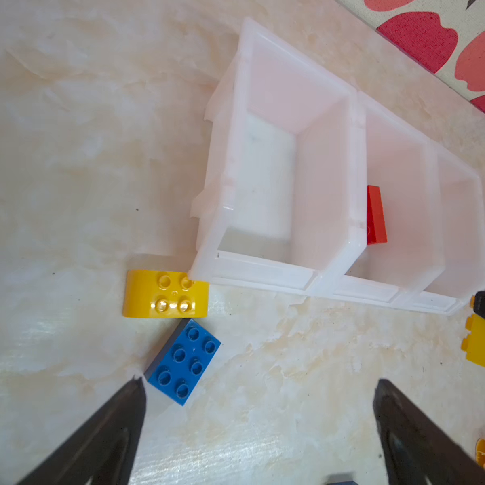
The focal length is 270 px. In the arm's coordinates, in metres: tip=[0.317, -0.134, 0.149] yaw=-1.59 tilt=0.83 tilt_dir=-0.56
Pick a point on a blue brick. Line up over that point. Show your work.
Blue brick: at (177, 367)
Going straight down, the gripper lands at: (174, 346)
Gap right in the image: about 0.003 m
Gap up in the image: about -0.014 m
Image right, in the arm's axes = (cos(yaw), sin(yaw)) = (cos(-1.59), sin(-1.59)) = (-0.019, -1.000)
Image up, in the arm's axes = (-sin(yaw), cos(yaw)) = (1.000, -0.019)
Move = gap right * image right + gap up * image up = 0.003 * (-0.019, -1.000) + (-0.014) * (1.000, -0.019) = (-0.014, -0.003) m
New position = tip + move = (0.317, -0.134) + (-0.014, -0.003) = (0.303, -0.137) m
Length of the move = sqrt((-0.014)^2 + (-0.003)^2) = 0.014 m
Lined up before the move (within 0.02 m)? 0.014 < 0.02, so yes
